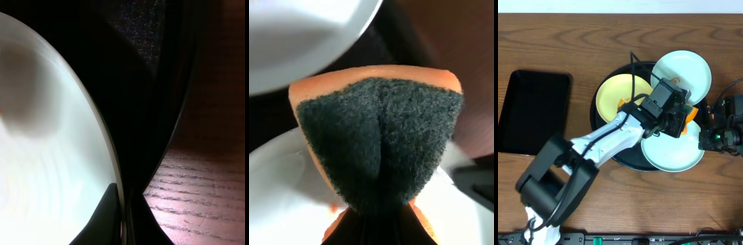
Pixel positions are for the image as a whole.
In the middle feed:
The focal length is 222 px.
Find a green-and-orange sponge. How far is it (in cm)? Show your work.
Location: (381, 136)
Opposite edges: (322, 166), (457, 115)
Apparent span = √((457 - 322)² + (166 - 115)²) = 144 px
True span ≈ 4.7 cm
Distance from the camera = focal length · true span / apparent span = 222 · 4.7 / 144 = 7.2 cm
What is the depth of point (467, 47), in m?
0.210
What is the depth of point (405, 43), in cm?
16.5
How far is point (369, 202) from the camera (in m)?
0.069
